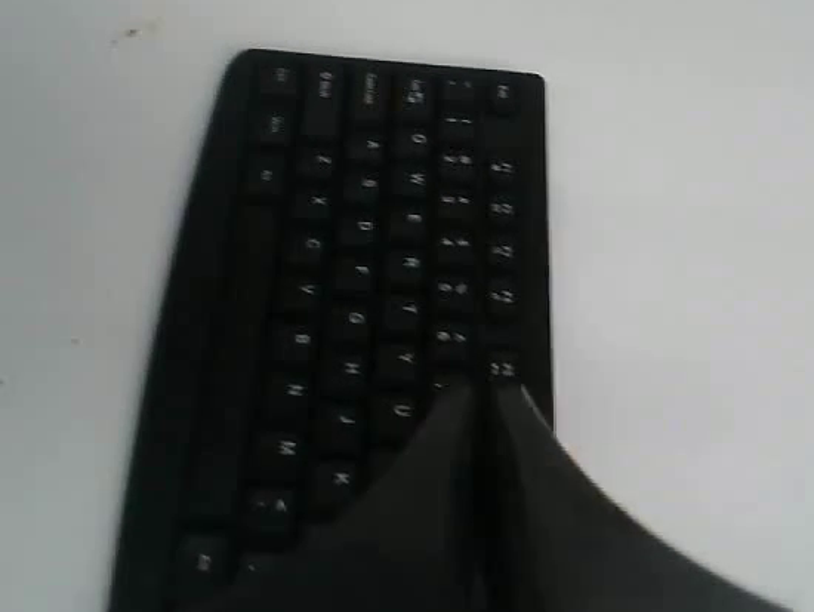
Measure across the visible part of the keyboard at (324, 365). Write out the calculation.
True span ~ 14.5 cm
Endpoints: (154, 343), (550, 395)
Span in the image = sqrt((550 - 154)**2 + (395 - 343)**2) = 399 px
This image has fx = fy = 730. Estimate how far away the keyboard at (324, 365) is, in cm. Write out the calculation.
Depth = focal length * true span / span in the image = 730 * 14.5 / 399 = 26.5 cm
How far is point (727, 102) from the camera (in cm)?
35.6
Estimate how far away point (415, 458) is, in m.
0.091
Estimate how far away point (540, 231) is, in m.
0.294
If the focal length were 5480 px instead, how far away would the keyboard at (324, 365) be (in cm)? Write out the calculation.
Depth = focal length * true span / span in the image = 5480 * 14.5 / 399 = 199.1 cm
